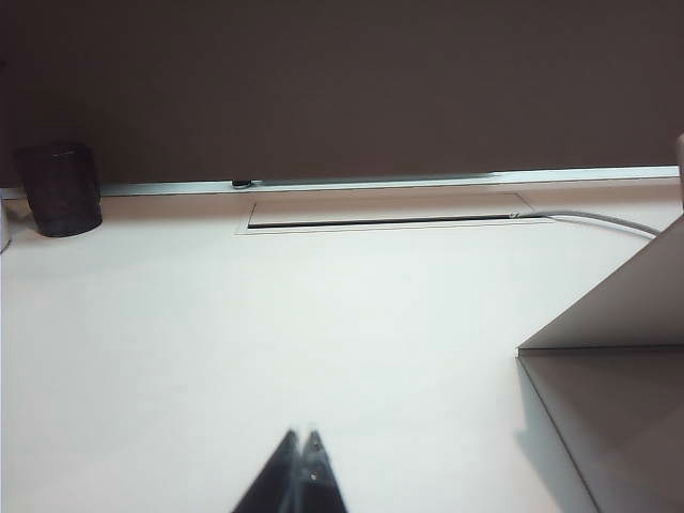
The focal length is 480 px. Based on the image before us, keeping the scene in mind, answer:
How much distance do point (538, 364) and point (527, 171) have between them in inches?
17.20

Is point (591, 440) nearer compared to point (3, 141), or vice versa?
point (591, 440)

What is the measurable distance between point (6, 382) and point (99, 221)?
29.8cm

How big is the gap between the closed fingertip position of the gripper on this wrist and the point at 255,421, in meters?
0.209

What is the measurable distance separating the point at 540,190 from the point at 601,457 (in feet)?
1.544

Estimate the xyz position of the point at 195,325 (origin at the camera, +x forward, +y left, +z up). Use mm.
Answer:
(404, 129, -56)

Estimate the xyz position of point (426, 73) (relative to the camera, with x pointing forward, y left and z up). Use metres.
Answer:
(0.629, -0.101, 0.241)

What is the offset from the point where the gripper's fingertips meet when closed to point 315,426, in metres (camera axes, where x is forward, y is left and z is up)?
(0.190, 0.010, -0.062)

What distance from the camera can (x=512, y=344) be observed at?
1.238 feet

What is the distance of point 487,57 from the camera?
622 millimetres

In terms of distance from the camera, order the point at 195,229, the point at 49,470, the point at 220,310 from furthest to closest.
the point at 195,229, the point at 220,310, the point at 49,470

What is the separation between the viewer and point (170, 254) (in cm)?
52.3

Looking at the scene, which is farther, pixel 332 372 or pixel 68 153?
pixel 68 153

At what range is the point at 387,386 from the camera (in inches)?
13.28

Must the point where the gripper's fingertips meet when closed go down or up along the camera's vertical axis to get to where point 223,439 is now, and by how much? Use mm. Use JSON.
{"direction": "down", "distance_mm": 66}

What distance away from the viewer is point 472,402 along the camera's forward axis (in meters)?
0.323

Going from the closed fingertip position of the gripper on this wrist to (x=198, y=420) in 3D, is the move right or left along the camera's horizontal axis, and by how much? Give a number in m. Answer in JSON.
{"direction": "left", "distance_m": 0.086}

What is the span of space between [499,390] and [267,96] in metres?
0.476

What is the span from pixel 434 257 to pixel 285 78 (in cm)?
30.7

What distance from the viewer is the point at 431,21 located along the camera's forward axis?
0.595 m

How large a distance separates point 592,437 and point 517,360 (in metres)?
0.076

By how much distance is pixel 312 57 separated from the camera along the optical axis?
610 mm

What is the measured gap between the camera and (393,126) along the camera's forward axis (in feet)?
2.185

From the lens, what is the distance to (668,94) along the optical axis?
2.181 feet

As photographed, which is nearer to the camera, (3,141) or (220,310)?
(220,310)

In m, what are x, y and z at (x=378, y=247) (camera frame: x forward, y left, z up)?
(0.537, -0.033, 0.013)

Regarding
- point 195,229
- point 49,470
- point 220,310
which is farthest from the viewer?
point 195,229
